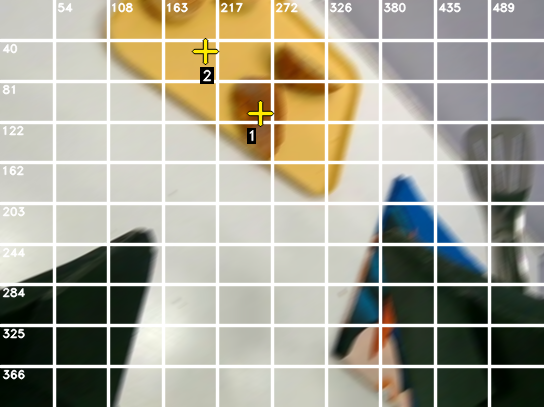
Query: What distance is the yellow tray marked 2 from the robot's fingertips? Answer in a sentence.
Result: Right now, the yellow tray marked 2 is 34.2 cm from the gripper tips.
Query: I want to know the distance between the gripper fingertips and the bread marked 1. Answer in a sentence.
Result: Distance from the claw tips to the bread marked 1 is estimated at 30.4 cm.
